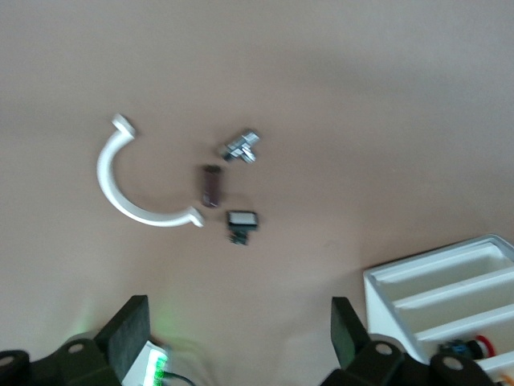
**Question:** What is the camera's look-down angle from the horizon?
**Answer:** 60°

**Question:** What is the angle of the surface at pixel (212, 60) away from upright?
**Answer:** 90°

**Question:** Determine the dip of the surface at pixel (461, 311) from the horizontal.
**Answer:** 90°

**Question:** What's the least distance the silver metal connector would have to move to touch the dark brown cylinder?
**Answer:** 1.8 cm

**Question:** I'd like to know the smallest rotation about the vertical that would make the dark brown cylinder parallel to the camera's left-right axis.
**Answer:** 86°

